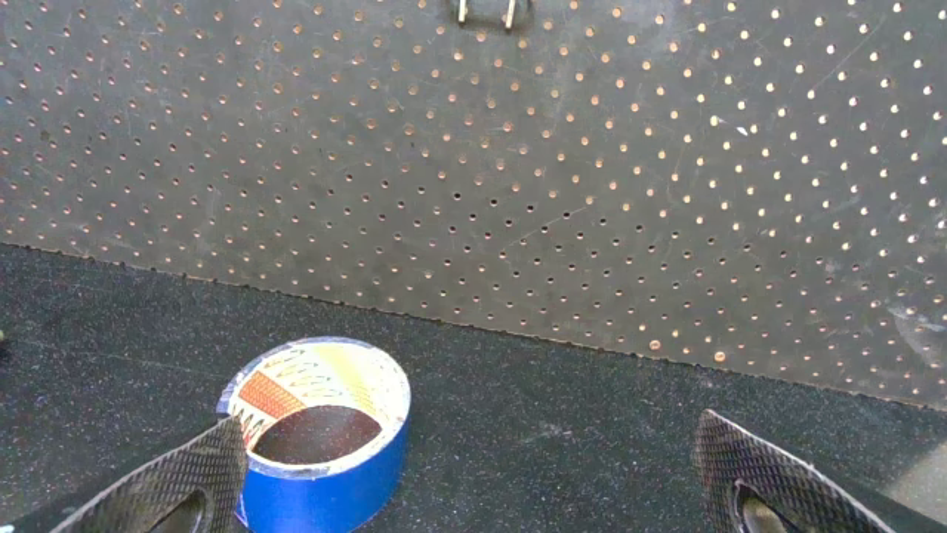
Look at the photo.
Q: What left-right shift would put the TCP in line with the blue tape at (320, 424)? No need to be exact. Use a full sentence.
A: The off-center distance of the blue tape at (320, 424) from the gripper centerline is 9 cm left.
Q: By how much should the gripper move forward to bring its tips level with the blue tape at (320, 424)? No need to be exact. Use a full sentence.
A: Along the tool axis, the blue tape at (320, 424) sits beyond the tool tip by 13 cm.
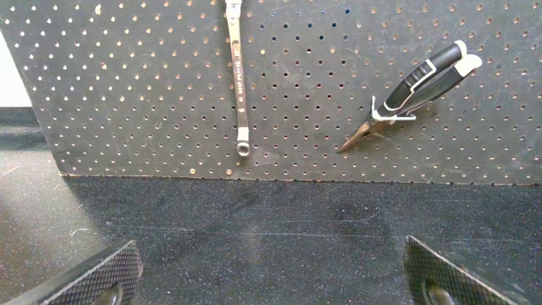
Q: What left-right shift would put the TCP in line with the wrench at (240, 76)? No need to be exact. Use a full sentence.
A: The off-center distance of the wrench at (240, 76) from the gripper centerline is 5 cm left.
Q: By how much should the gripper move forward to bring its tips level with the wrench at (240, 76)? No need to be exact. Use a full sentence.
A: Along the tool axis, the wrench at (240, 76) sits beyond the tool tip by 25 cm.
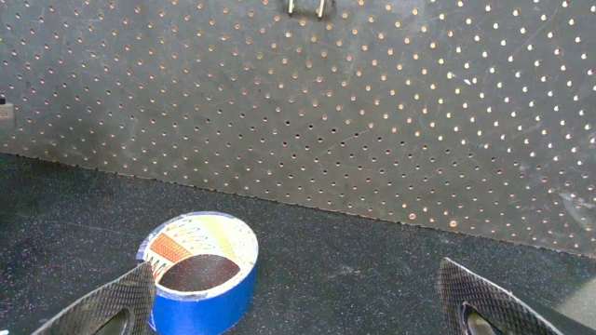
Q: What left-right shift would put the TCP in line with the tape roll at (201, 265)? No need to be exact. Use a full sentence.
A: The off-center distance of the tape roll at (201, 265) from the gripper centerline is 9 cm left.
Q: By how much should the gripper move forward to bring its tips level with the pegboard at (373, 111)? No need to be exact. Use a full sentence.
A: Along the tool axis, the pegboard at (373, 111) sits beyond the tool tip by 24 cm.
